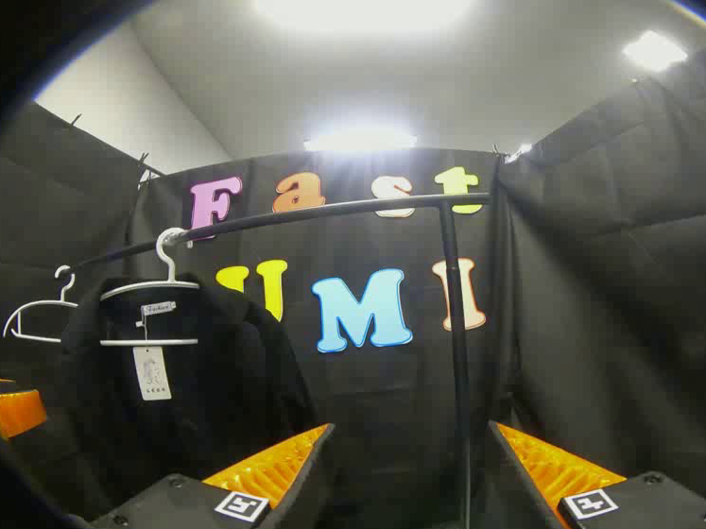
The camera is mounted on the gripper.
What's the length of the vector from the white ceiling at <466, 76> to the spot at <455, 514>?
about 334.3 centimeters
So which is further, the white ceiling at <466, 76> or the spot at <330, 156>?
the white ceiling at <466, 76>
Which one is closer to the lens, the spot at <624, 279> or the spot at <587, 324>, in this image?
the spot at <624, 279>
I want to know how far the spot at <455, 514> is from the camera.
about 81.3 centimeters
Could you estimate how much farther the spot at <574, 217> is from the camera than the spot at <644, 286>?
about 26.0 centimeters
Along the viewing direction, how far away is the spot at <317, 307>?
about 107.8 centimeters
